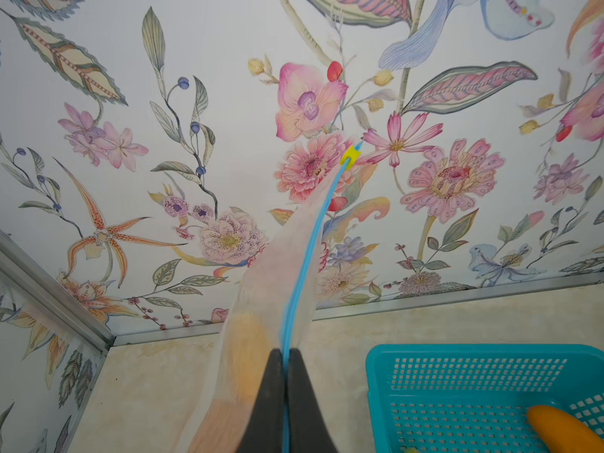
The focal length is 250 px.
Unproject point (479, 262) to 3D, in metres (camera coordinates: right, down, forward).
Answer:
(0.367, 0.069, 0.555)

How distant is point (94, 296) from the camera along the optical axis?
0.47 m

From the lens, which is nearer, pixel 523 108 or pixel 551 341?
pixel 523 108

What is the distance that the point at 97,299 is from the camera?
0.48 m

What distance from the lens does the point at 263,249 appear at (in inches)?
17.77

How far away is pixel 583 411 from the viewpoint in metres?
0.41

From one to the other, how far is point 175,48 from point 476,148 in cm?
40.8

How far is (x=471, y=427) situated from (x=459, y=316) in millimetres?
188

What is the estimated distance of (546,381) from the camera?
1.409ft

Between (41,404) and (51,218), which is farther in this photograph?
(41,404)

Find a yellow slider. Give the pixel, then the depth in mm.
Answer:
[350, 157], 361 mm

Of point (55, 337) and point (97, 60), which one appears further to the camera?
point (55, 337)

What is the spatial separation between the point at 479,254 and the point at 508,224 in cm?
7.5

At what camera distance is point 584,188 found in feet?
1.51

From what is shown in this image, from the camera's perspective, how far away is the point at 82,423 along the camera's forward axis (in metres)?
0.44

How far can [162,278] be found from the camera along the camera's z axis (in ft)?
1.53

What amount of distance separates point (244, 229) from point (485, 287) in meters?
0.57

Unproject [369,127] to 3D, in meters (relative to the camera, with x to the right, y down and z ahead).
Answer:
(0.087, -0.122, 0.338)
